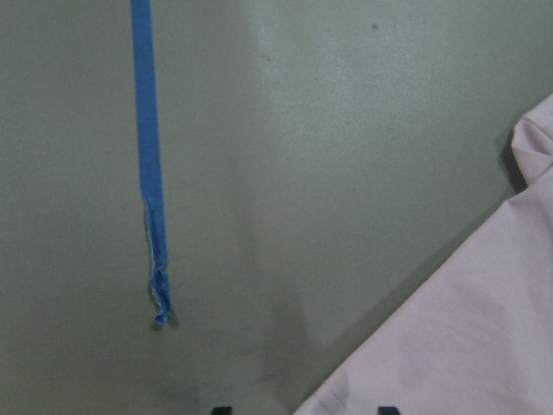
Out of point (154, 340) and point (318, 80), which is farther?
point (318, 80)

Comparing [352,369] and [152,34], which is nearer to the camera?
[352,369]

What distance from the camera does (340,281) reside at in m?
0.187

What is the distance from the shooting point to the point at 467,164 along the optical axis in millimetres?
204

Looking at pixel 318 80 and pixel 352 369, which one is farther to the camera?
pixel 318 80

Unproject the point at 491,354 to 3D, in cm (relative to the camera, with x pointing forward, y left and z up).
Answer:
(18.6, -9.9, -6.7)

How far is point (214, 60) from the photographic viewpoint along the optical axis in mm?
203

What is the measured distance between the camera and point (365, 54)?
0.693ft

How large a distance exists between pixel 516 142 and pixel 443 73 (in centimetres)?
5.2

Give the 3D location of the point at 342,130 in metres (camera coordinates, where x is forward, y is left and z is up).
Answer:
(0.202, -0.033, 0.040)

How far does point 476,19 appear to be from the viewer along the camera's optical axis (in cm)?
22.2

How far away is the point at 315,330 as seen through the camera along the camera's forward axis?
0.182m

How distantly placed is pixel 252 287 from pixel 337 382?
5.5cm

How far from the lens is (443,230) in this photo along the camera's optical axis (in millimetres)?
197

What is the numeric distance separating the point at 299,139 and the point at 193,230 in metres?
0.068

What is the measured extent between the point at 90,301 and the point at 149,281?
2.6 centimetres

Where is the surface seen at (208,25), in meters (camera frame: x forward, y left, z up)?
(0.207, 0.035, 0.095)

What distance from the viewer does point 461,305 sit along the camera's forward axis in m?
0.189

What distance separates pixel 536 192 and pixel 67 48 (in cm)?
24.4

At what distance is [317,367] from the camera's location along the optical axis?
17.9 centimetres

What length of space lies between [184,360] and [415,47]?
0.639 ft
